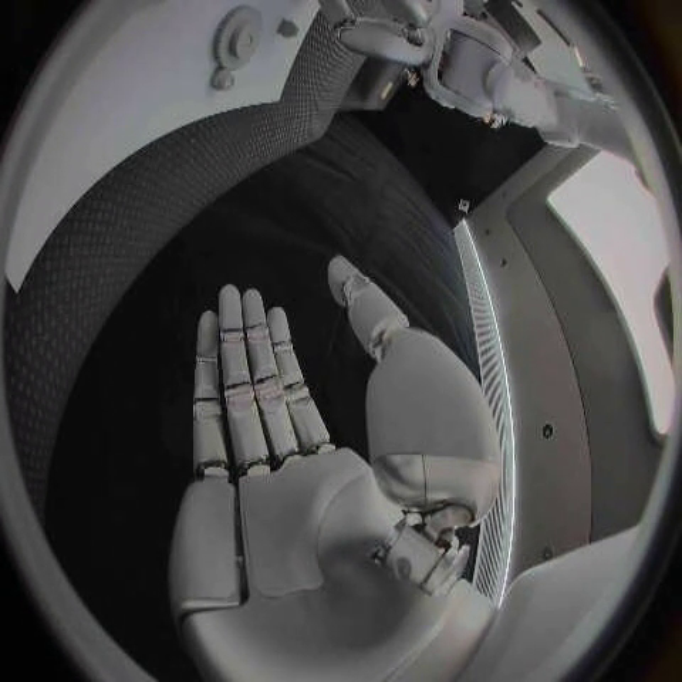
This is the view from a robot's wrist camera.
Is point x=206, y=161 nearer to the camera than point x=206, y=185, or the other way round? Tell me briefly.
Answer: Comparing point x=206, y=185 with point x=206, y=161, the nearer to the camera is point x=206, y=161.
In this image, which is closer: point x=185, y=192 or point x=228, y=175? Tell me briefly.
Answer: Between point x=185, y=192 and point x=228, y=175, the one closer to the camera is point x=185, y=192.
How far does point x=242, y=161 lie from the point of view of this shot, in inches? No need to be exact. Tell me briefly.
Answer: Measured from the camera, point x=242, y=161 is 10 inches away.
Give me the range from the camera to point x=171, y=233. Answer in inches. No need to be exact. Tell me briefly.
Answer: Point x=171, y=233 has a depth from the camera of 8 inches.
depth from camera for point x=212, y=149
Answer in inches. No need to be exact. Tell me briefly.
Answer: From the viewpoint of this photo, point x=212, y=149 is 7 inches away.
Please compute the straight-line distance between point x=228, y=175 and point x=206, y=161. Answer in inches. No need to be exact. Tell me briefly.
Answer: As the crow flies, point x=228, y=175 to point x=206, y=161 is 3 inches.
